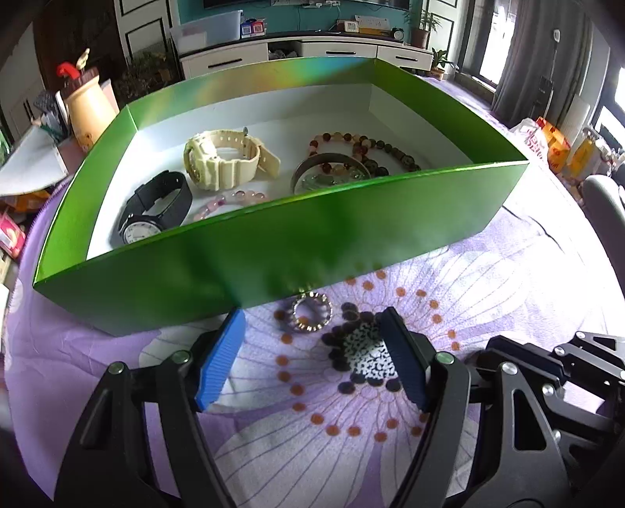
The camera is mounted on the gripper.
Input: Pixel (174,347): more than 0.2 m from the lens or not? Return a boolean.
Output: False
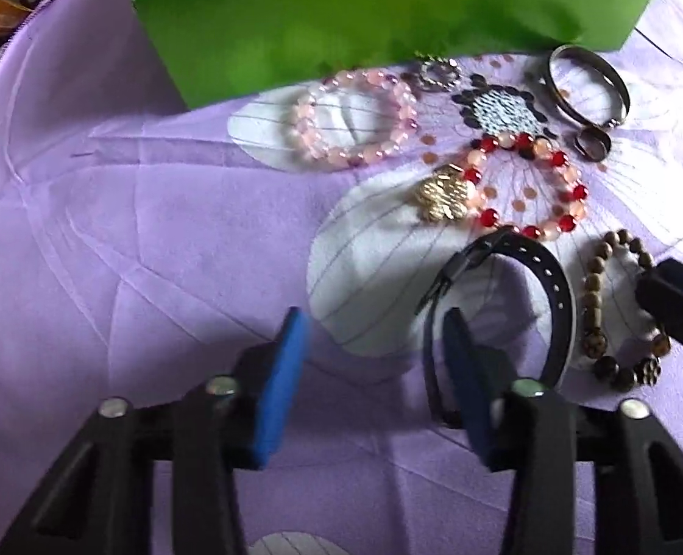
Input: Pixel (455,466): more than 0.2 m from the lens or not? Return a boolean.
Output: False
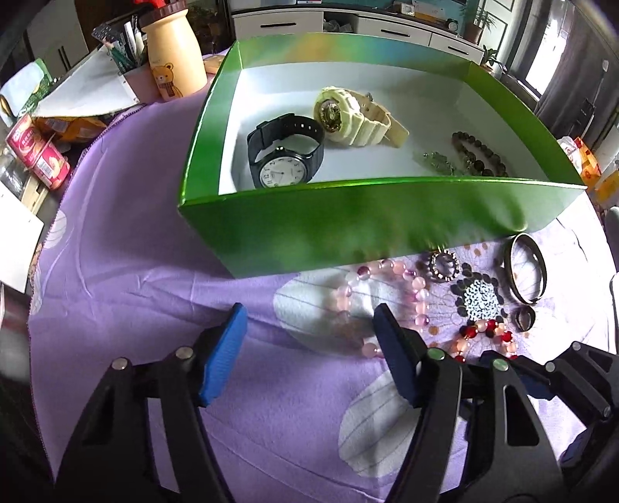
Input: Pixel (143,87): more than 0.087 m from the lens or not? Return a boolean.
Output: True
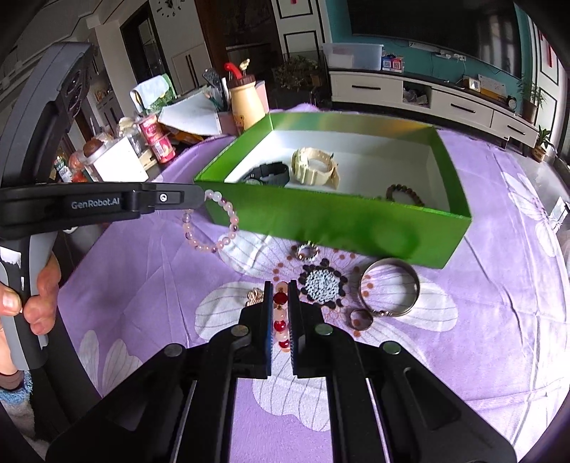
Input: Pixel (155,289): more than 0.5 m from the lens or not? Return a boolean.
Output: False
